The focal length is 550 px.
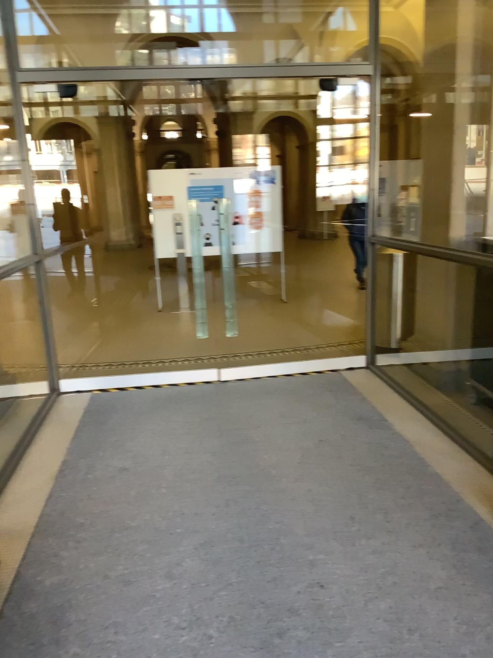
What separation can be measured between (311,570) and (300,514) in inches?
16.4

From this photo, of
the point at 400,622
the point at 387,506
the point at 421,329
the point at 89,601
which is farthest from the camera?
the point at 421,329

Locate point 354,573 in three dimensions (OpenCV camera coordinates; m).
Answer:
(0.44, 1.03, 2.22)

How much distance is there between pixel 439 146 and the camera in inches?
157

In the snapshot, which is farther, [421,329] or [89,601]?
[421,329]

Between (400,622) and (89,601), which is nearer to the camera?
(400,622)

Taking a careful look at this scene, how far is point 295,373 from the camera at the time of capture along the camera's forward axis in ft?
15.3

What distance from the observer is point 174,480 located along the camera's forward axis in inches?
119

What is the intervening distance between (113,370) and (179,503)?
2.14 metres

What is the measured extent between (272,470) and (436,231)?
89.0 inches

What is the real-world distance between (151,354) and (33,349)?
1.10 m

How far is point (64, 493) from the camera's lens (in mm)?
2920

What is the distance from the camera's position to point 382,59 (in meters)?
4.35

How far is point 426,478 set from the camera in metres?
2.92

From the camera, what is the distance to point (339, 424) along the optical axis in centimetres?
366

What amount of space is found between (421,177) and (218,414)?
2362mm

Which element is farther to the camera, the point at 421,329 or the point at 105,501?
the point at 421,329

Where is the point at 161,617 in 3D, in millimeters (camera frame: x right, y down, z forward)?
(-314, 1106, 2045)

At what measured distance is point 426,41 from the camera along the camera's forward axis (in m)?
4.05

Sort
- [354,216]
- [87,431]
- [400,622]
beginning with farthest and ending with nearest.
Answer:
1. [354,216]
2. [87,431]
3. [400,622]

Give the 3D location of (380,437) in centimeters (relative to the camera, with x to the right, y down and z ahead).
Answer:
(85, 73, 344)

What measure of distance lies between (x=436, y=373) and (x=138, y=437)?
2413 mm

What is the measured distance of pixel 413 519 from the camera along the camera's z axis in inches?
101
